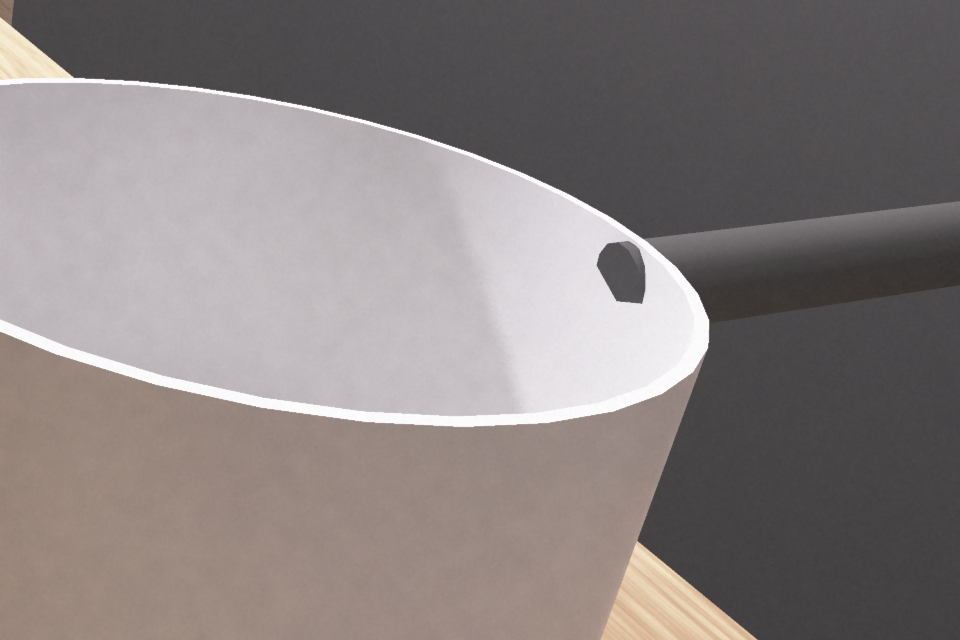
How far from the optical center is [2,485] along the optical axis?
7.62 inches

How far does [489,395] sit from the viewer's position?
0.341 meters

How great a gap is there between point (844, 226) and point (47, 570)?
8.06 inches

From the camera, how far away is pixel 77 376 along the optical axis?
0.183m

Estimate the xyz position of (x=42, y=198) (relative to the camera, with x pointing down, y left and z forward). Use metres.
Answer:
(-0.029, 0.104, 0.314)

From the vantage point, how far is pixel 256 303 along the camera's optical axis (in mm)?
353

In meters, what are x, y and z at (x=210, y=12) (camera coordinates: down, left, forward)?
(-0.282, 0.247, 1.211)

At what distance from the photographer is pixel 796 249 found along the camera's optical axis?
0.310 meters

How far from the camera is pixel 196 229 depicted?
1.119 ft

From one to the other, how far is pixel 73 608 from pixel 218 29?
3.489ft

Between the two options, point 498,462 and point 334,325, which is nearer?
point 498,462

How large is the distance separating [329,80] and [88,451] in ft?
2.958

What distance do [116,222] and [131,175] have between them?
1.3 centimetres

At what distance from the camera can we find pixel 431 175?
33.7 cm

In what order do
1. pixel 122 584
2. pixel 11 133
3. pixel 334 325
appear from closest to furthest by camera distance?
pixel 122 584 < pixel 11 133 < pixel 334 325

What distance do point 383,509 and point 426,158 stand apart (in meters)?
0.158

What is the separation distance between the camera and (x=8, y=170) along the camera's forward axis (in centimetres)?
30.3

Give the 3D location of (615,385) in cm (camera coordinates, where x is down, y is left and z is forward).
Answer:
(1.5, -3.1, 30.1)

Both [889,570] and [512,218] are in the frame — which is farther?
[889,570]

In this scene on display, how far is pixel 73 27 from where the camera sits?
1.457 meters

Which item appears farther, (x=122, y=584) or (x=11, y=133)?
(x=11, y=133)

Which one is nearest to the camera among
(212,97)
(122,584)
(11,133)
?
(122,584)

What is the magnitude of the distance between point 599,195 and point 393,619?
642 millimetres
